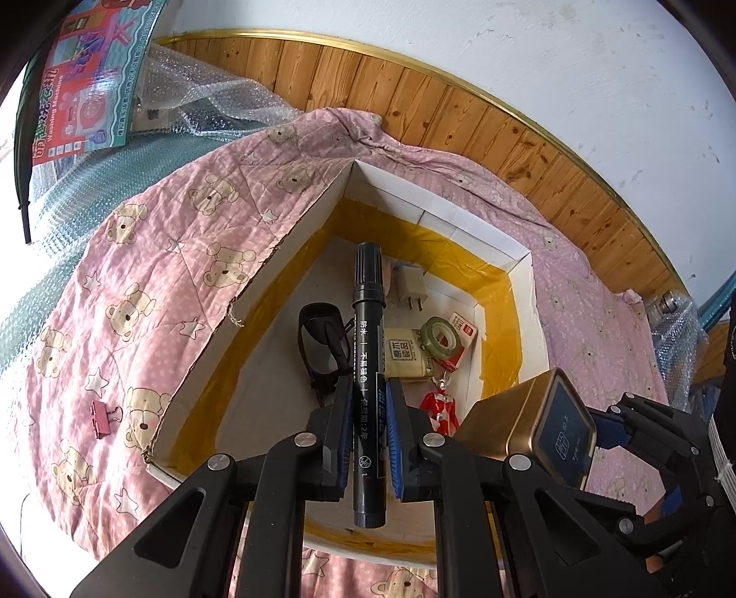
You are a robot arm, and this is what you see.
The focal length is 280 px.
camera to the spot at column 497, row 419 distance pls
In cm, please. Somewhere near 10 cm.
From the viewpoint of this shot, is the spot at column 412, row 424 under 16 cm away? yes
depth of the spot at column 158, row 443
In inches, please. 4 in.
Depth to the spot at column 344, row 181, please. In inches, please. Around 11 in.
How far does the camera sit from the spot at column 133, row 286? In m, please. Roughly 0.23 m.
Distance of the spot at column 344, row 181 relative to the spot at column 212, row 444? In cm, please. They're about 27 cm apart.
